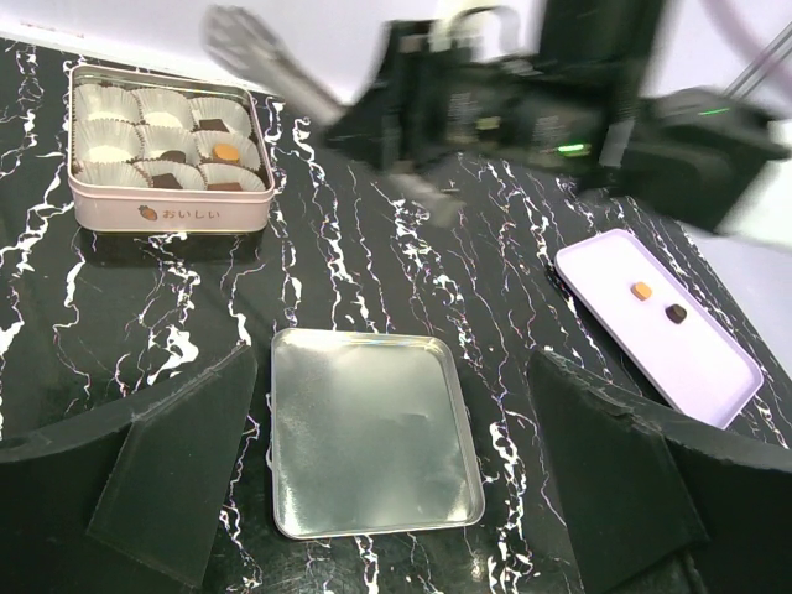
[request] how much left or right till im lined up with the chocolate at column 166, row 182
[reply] Left: 235 mm
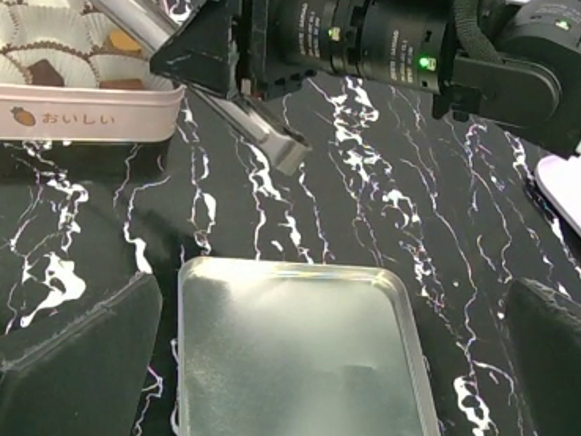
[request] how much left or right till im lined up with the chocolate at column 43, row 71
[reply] Left: 236 mm
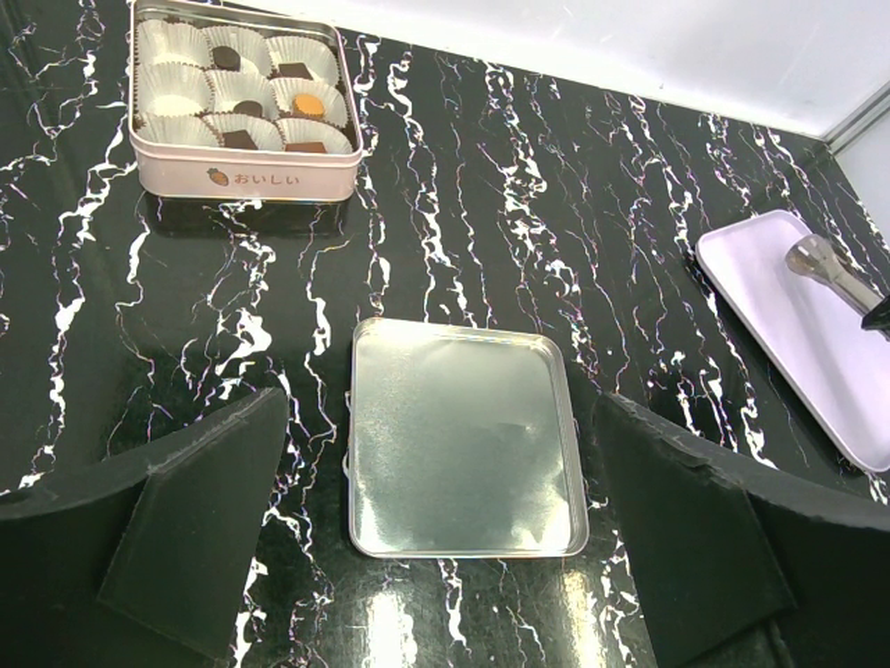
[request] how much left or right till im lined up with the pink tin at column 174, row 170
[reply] Left: 216 mm
